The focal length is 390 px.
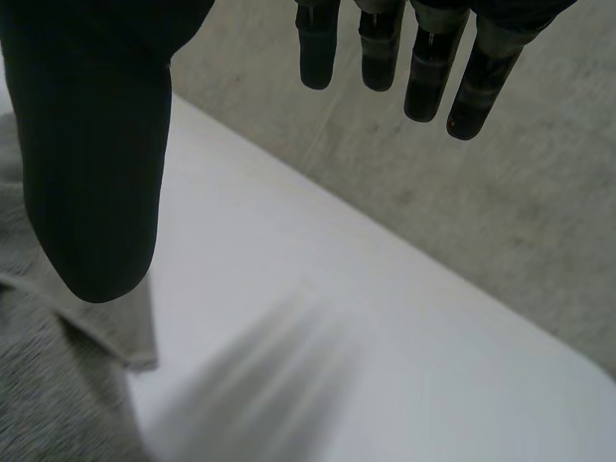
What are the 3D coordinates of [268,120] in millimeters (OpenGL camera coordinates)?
(-81, 227, -801)

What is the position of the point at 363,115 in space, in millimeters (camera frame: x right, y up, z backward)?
(102, 213, -721)

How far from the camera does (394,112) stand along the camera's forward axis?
698 mm

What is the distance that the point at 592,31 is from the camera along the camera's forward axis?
1.845 ft

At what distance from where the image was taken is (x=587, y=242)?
0.624 m

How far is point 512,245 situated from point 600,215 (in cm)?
13.2

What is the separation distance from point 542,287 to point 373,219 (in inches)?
12.23

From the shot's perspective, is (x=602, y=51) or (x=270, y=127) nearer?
(x=602, y=51)

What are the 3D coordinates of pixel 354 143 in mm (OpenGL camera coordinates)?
(87, 165, -740)

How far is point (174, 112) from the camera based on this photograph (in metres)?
0.770

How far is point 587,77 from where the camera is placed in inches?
22.68

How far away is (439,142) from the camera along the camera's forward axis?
2.227ft

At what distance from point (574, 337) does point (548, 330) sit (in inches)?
1.52

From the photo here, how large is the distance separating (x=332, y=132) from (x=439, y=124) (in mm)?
197

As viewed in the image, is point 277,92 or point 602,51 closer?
point 602,51

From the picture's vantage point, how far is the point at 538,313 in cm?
67.7

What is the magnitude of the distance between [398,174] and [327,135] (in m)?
0.157

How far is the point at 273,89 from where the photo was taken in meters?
0.781

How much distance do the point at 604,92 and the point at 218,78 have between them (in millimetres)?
687

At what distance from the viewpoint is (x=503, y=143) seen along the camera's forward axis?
0.640 meters
